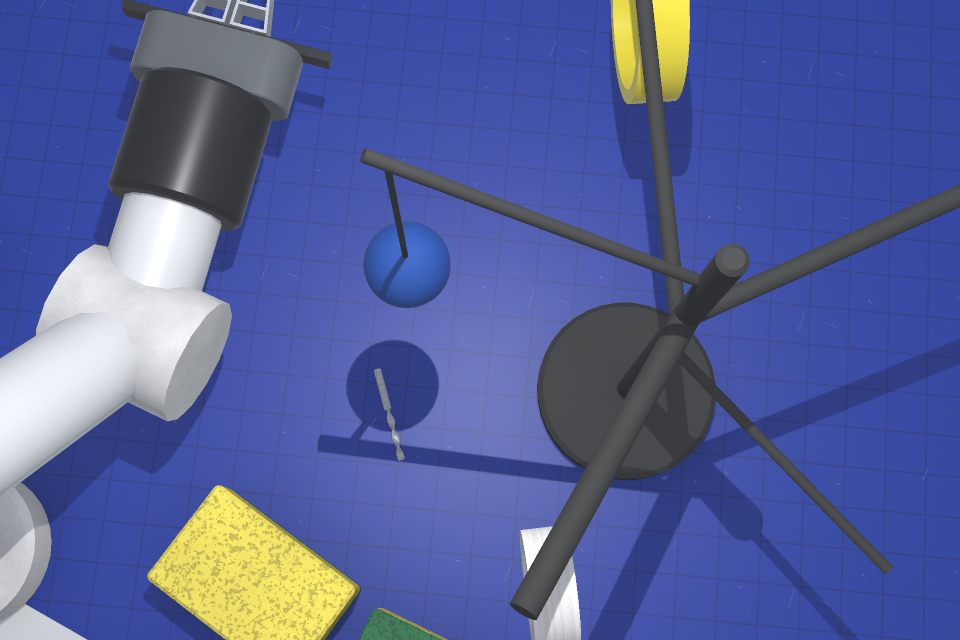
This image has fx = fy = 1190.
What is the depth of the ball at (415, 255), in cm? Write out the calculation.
True span ≈ 3.9 cm
Edges: (376, 295), (437, 234)
Span in pixels = √((437 - 376)² + (295 - 234)²) = 86 px
Depth = focal length · true span / span in pixels = 1190 · 3.9 / 86 = 54.0 cm
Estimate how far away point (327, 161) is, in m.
0.76
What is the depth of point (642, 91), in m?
0.60
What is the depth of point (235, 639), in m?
0.66
